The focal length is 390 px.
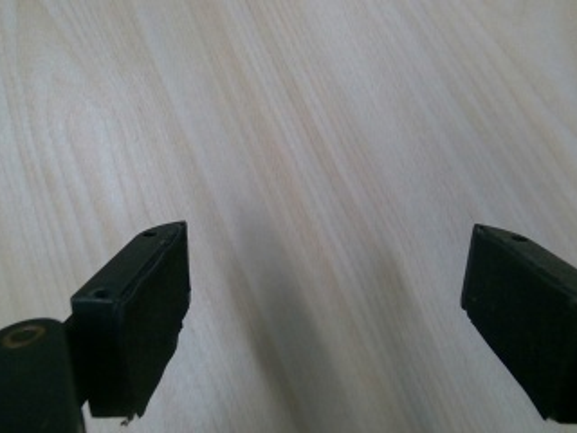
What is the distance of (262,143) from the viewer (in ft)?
0.455

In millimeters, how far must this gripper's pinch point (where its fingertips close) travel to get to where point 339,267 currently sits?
24

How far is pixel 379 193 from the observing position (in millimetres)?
135

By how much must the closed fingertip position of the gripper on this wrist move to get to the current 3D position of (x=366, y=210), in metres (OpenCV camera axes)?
(0.018, -0.009, 0.022)

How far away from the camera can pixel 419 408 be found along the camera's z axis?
0.126 metres

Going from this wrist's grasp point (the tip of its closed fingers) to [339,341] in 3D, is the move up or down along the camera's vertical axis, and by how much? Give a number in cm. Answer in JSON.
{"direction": "down", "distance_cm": 3.5}

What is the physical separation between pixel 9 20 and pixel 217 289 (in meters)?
0.129

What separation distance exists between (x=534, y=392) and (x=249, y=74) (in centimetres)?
12.5

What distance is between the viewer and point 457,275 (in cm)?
13.1

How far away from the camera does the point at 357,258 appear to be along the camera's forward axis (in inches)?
5.21

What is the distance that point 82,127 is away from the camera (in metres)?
0.141

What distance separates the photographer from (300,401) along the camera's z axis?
127 millimetres

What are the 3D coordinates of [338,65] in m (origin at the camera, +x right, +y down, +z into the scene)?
(0.018, -0.055, 0.142)

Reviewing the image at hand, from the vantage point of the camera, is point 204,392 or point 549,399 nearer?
point 549,399

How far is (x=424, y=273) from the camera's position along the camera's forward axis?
13.1 cm

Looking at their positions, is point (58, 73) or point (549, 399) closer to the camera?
point (549, 399)

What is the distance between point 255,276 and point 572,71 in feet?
0.439

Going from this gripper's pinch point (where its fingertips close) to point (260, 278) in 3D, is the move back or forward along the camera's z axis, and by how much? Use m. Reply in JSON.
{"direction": "forward", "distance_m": 0.020}

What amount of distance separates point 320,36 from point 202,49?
0.043 m

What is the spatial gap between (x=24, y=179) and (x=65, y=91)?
1.40 inches

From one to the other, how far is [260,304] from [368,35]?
104mm

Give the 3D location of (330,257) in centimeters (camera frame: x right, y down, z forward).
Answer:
(1.4, 1.4, 13.3)

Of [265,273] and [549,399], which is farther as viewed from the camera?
[265,273]

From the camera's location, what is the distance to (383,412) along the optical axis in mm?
126

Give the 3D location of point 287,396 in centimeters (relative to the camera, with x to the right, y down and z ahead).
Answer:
(0.0, 5.9, 12.8)
